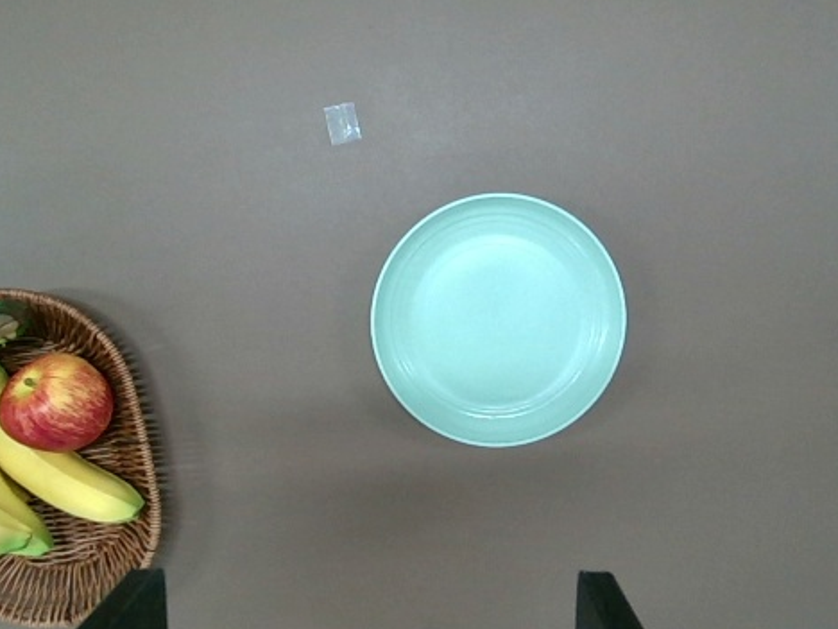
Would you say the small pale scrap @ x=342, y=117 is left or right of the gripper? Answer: Pretty sure it's left.
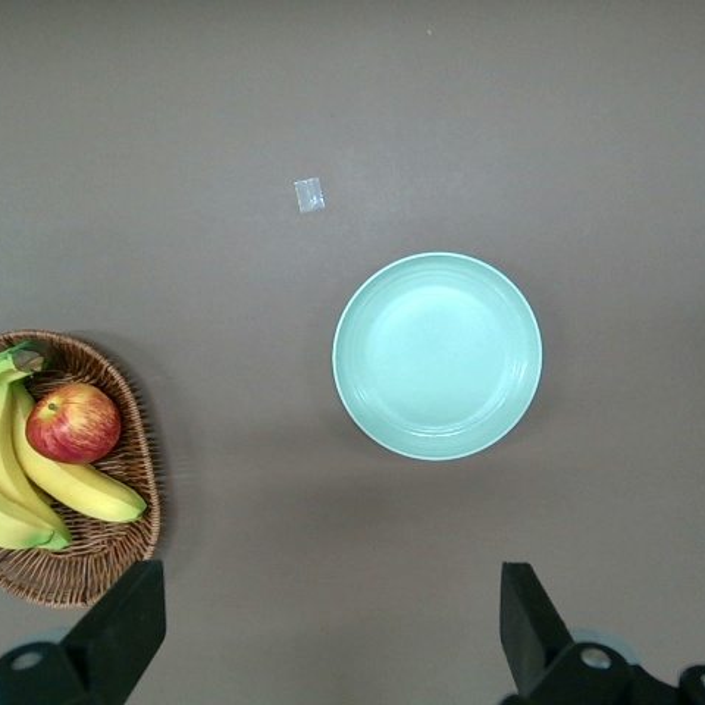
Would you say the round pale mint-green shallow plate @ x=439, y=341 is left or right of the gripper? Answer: Pretty sure it's right.
